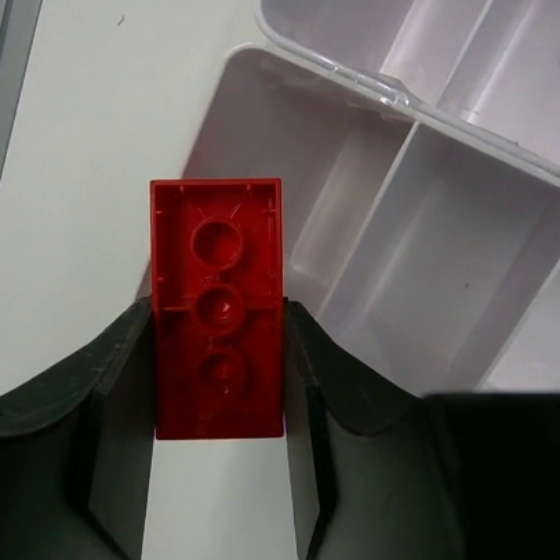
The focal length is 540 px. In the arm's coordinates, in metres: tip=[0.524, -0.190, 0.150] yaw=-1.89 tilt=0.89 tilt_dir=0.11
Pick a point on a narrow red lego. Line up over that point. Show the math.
Narrow red lego: at (215, 276)
Going straight down, the gripper lands at: (222, 313)
Gap right in the picture ≈ 0.006 m
Gap up in the picture ≈ 0.013 m
Picture right, in the arm's axes = (cos(yaw), sin(yaw)) = (cos(-1.89), sin(-1.89)) = (-0.314, -0.949)
Picture up, in the arm's axes = (-sin(yaw), cos(yaw)) = (0.949, -0.314)
Move = gap right · picture right + gap up · picture up = 0.006 · (-0.314, -0.949) + 0.013 · (0.949, -0.314) = (0.010, -0.010) m
New position = tip + move = (0.524, -0.190) + (0.010, -0.010) = (0.534, -0.200) m
Length of the move = √(0.010² + (-0.010)²) = 0.014 m
Already lined up (within 0.02 m)? 0.014 < 0.02, so yes
